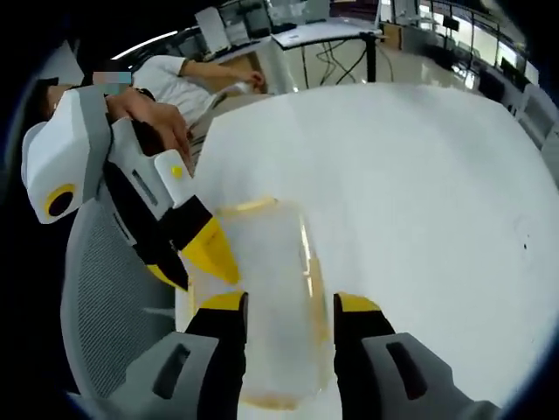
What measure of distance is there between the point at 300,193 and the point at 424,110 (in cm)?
34.6

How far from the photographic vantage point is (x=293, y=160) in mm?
273

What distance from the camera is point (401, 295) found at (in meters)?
0.154

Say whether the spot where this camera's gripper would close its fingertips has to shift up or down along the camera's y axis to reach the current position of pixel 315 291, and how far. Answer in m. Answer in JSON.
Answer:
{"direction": "down", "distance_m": 0.027}

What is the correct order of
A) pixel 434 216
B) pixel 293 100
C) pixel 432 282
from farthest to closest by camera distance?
pixel 293 100 → pixel 434 216 → pixel 432 282

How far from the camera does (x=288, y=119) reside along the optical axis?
333 millimetres

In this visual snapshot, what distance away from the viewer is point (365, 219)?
0.669 ft

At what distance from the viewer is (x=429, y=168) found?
0.212 metres

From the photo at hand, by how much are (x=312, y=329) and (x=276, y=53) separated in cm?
209.5

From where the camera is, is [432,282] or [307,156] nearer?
[432,282]

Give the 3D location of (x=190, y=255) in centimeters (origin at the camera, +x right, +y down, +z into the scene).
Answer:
(-5.7, 2.5, 9.7)

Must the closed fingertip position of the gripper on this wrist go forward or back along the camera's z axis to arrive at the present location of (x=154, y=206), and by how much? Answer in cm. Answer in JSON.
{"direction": "back", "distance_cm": 4.3}

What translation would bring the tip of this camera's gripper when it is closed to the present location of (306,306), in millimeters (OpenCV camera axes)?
(9, 42, 48)

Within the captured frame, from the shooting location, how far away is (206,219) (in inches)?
3.89

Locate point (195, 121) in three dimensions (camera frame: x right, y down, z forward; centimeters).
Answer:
(-37.8, -37.9, 63.2)

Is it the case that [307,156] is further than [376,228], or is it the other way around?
[307,156]

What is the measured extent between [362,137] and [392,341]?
0.941ft

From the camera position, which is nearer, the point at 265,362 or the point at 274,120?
the point at 265,362

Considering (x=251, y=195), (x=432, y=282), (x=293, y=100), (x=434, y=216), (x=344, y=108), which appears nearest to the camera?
(x=432, y=282)

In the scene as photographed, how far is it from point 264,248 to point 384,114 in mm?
326

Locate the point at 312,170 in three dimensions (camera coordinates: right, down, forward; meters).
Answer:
(0.036, -0.060, 0.256)

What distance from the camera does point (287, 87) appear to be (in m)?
1.712

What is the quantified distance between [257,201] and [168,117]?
0.166m

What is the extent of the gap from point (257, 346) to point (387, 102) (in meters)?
0.478

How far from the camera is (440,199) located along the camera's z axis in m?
0.187

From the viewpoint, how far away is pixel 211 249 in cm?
10.0

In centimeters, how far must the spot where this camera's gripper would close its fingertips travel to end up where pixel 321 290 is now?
6.3
